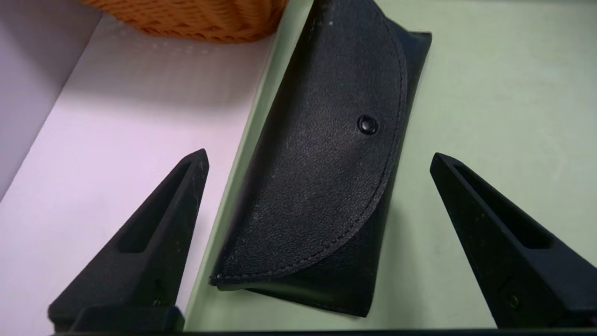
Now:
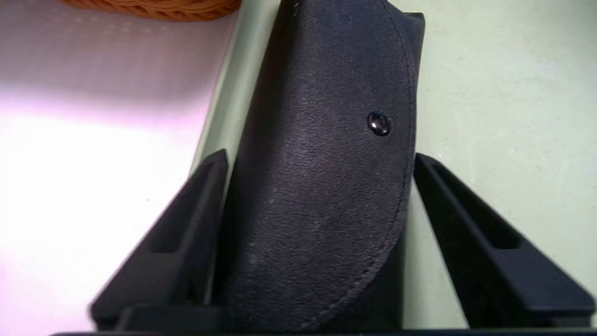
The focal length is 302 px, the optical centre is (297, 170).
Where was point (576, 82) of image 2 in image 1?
[579, 86]
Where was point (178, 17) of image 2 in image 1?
[228, 40]
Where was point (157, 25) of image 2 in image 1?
[212, 47]
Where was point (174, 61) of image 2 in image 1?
[224, 76]
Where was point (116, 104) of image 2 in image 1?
[180, 110]
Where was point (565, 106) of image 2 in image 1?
[565, 108]
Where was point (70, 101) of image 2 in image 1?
[147, 109]
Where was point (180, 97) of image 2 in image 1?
[228, 104]
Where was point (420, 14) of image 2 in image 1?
[429, 33]
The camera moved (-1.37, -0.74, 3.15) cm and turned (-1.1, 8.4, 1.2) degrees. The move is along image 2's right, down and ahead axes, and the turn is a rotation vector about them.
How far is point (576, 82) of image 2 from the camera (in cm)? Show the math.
Match in image 1: (579, 86)
Lens distortion: small
Corrected for the turn = (579, 86) rotated by (1.1, -8.4, -1.2) degrees = (505, 85)
Parallax in x = 505 - 576 = -71 px
Pixels from centre = 505 - 297 = 208 px
Depth = (focal length · move right - pixels from centre · move ahead) / parallax = (302 · (-1.37) - 208 · 3.15) / (-71) = (-413.74 - 655.2) / (-71) = -1068.94 / (-71) = 15.1 cm
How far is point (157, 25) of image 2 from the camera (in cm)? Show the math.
Match in image 1: (212, 47)
Lens distortion: small
Corrected for the turn = (212, 47) rotated by (1.1, -8.4, -1.2) degrees = (158, 36)
Parallax in y = 36 - 25 = 11 px
Pixels from centre = 36 - 170 = -134 px
Depth = (focal length · move down - pixels from centre · move ahead) / parallax = (302 · (-0.74) - (-134) · 3.15) / 11 = (-223.48 - (-422.1)) / 11 = 198.62 / 11 = 18.1 cm
